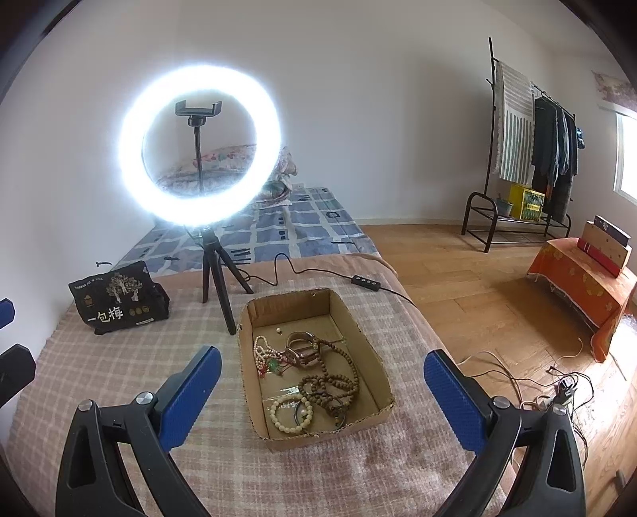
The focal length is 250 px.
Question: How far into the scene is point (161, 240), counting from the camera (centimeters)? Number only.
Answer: 89.8

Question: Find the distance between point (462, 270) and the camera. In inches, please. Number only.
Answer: 49.9

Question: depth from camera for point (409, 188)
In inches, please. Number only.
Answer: 68.4

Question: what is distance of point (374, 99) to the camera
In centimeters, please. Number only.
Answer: 134.6

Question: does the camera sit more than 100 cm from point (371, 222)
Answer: yes

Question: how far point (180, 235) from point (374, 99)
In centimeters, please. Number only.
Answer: 149.5

